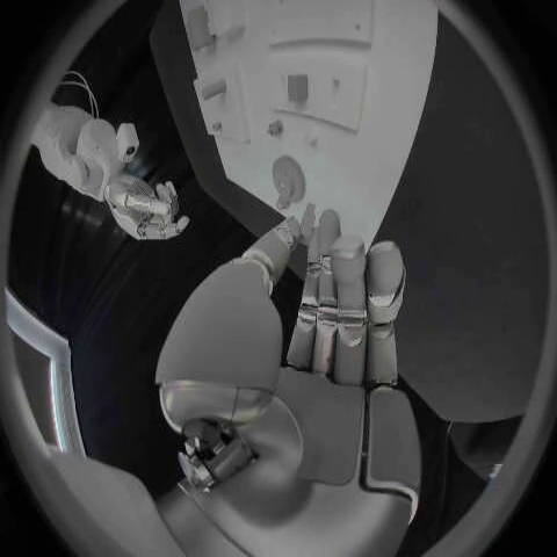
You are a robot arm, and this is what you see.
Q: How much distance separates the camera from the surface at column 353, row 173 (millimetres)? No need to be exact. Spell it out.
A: one hundred forty-three millimetres
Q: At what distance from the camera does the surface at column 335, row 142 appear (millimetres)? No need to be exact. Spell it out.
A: one hundred thirty-three millimetres
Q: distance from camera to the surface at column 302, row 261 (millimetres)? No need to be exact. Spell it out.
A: three hundred sixty-one millimetres
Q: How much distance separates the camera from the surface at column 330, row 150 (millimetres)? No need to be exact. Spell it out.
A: one hundred forty-four millimetres
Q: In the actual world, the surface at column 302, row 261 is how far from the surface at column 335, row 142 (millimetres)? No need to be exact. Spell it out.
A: two hundred forty-one millimetres
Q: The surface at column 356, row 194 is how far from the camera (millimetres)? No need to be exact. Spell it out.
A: one hundred fifty-six millimetres
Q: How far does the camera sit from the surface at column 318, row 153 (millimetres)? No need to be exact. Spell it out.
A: one hundred fifty-eight millimetres
